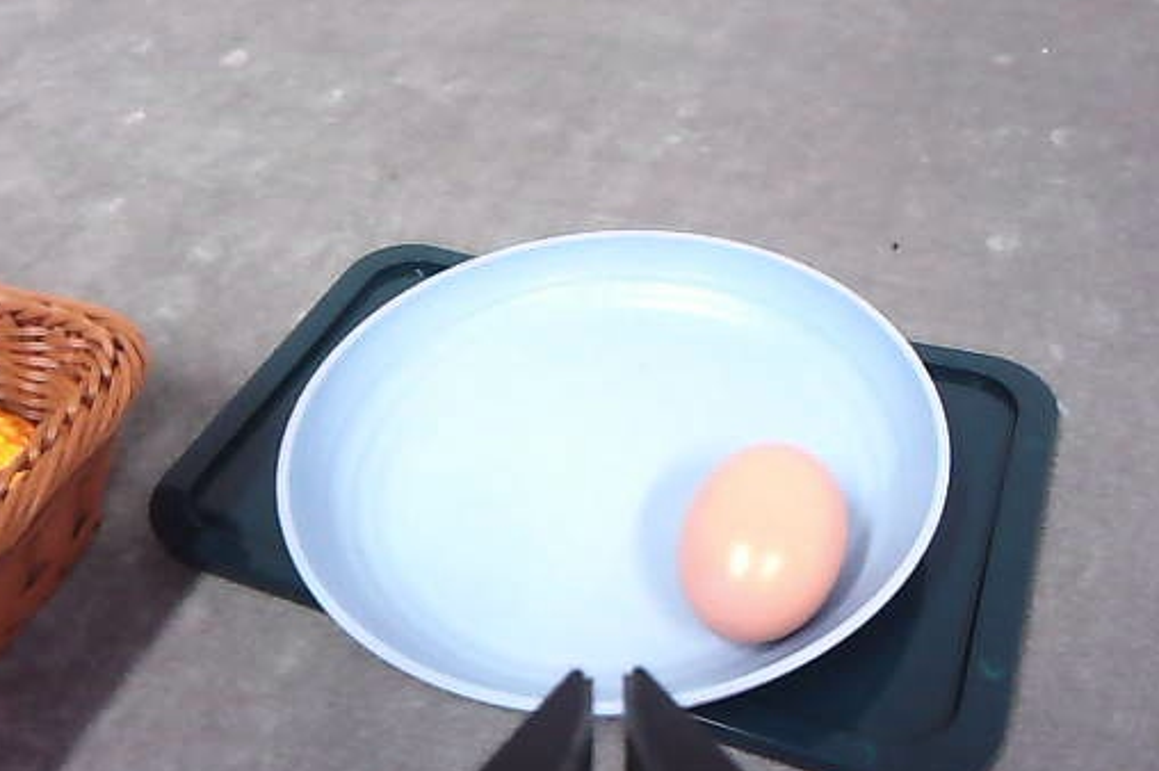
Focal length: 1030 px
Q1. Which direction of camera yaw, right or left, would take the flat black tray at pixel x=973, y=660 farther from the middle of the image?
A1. left

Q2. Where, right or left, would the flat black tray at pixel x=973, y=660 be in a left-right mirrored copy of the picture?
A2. left

